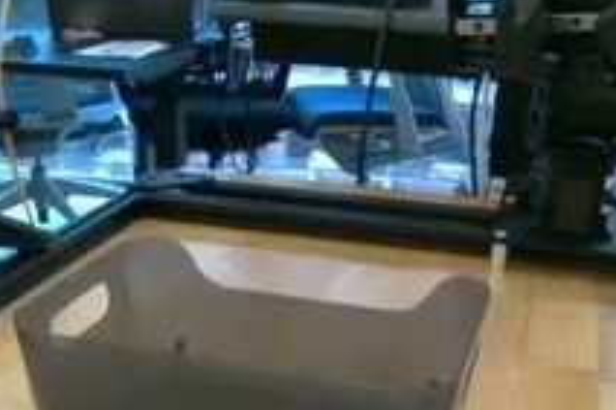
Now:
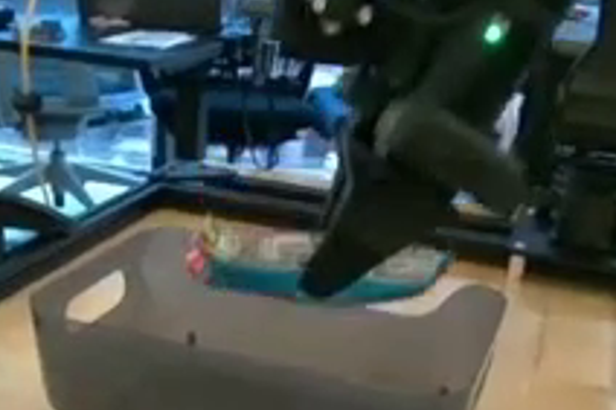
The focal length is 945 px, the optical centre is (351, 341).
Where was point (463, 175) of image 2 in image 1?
moved
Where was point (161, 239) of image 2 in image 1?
[143, 249]
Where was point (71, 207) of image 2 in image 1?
[54, 222]
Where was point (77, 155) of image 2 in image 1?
[58, 169]
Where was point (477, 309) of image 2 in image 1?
[462, 300]
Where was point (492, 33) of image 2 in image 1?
moved
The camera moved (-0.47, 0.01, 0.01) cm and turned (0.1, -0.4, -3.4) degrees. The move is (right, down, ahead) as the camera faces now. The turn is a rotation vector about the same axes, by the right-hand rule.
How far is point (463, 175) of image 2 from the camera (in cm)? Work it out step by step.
Same point in image 1: it moved, so can't triangulate
Depth: about 33.9 cm
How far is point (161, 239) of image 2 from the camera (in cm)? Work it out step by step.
Same point in image 1: (143, 249)
Lens distortion: small
With the camera's turn undone = (143, 249) rotated by (-0.1, 0.4, 3.4) degrees = (156, 239)
Shift in x = 156 - 161 = -5 px, too small to triangulate
Depth: about 50.4 cm
